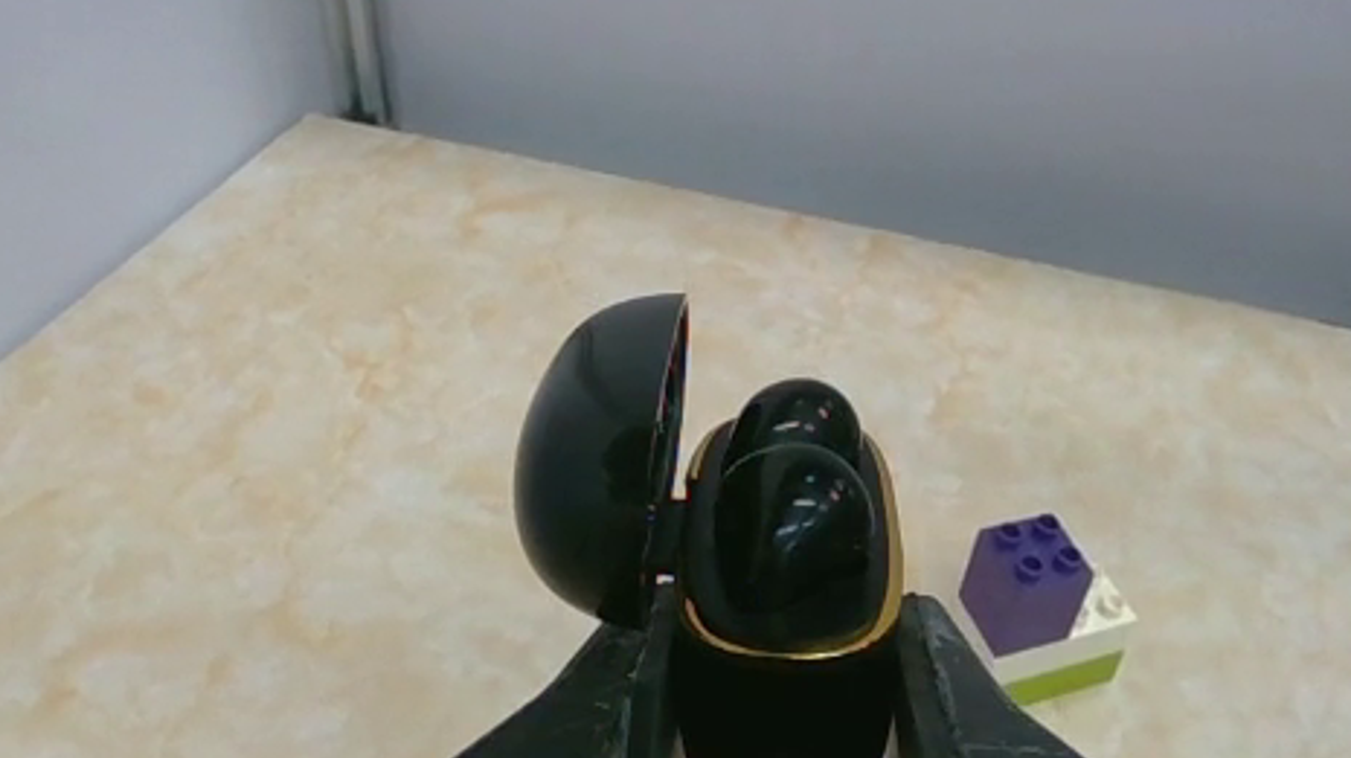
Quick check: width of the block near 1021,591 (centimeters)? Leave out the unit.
4.9
